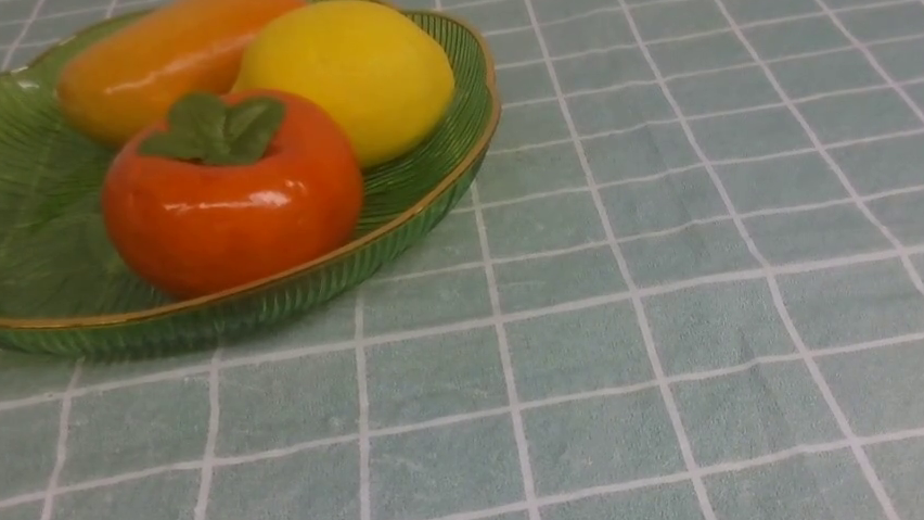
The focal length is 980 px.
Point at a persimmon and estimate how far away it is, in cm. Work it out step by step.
Location: (233, 180)
Edge pixels: (106, 229), (349, 143)
Size in pixels = √((349 - 106)² + (229 - 143)²) = 258 px
Actual size ≈ 8.4 cm
Depth = focal length × actual size / size in pixels = 980 × 8.4 / 258 = 31.9 cm
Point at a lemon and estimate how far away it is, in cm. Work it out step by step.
Location: (339, 53)
Edge pixels: (269, 23), (438, 123)
Size in pixels = √((438 - 269)² + (123 - 23)²) = 196 px
Actual size ≈ 7.4 cm
Depth = focal length × actual size / size in pixels = 980 × 7.4 / 196 = 37.0 cm
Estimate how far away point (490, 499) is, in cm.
28.3
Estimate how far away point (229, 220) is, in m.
0.313
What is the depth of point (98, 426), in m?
0.320
